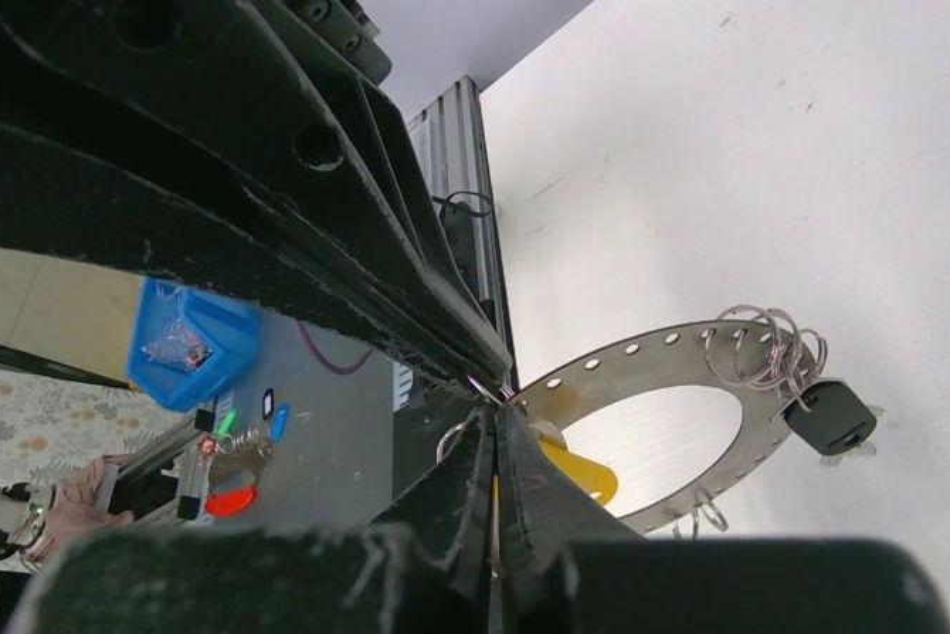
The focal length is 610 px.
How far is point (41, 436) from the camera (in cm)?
216.7
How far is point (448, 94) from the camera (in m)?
0.758
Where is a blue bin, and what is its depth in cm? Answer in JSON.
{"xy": [224, 322], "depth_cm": 81.8}
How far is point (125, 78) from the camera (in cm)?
7.7
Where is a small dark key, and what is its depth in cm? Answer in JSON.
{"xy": [838, 424], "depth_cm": 19.8}
